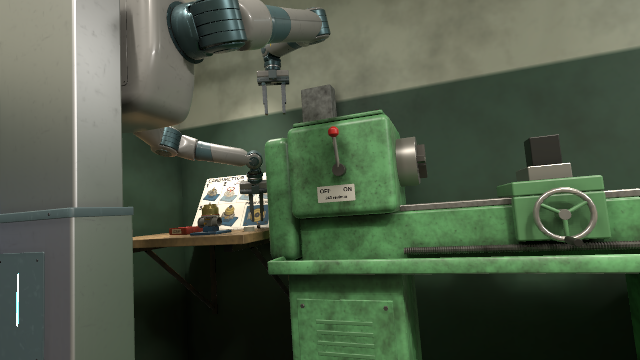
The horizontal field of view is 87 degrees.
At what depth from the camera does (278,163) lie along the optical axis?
114.3cm

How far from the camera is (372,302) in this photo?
3.139 ft

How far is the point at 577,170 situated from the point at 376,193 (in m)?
0.963

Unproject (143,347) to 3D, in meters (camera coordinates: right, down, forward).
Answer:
(-0.878, 0.833, 1.694)

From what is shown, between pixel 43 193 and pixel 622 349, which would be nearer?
pixel 43 193

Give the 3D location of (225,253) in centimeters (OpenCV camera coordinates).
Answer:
(-53.4, 41.5, 192.5)

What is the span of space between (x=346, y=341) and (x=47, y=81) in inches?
36.37

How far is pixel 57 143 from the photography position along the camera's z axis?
1.908ft

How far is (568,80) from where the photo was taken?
141.5cm

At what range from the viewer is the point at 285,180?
1134 millimetres

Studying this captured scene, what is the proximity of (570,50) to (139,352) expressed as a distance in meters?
2.388

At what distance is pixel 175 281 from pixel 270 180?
1.170 meters

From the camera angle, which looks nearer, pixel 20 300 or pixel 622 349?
pixel 20 300

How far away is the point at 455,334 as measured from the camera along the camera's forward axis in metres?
1.503

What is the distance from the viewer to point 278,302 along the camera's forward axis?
70.80 inches

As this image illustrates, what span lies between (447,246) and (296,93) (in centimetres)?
119.1

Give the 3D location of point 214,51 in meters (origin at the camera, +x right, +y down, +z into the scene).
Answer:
(-0.240, -0.293, 0.776)

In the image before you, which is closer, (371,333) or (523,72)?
(371,333)

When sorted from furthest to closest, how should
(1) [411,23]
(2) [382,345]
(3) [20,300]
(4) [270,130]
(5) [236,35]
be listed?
(4) [270,130]
(1) [411,23]
(2) [382,345]
(5) [236,35]
(3) [20,300]

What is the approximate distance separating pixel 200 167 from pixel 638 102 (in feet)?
6.834

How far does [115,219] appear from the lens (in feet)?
2.014

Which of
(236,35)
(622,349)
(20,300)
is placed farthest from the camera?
(622,349)

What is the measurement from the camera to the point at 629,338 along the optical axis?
1299 mm
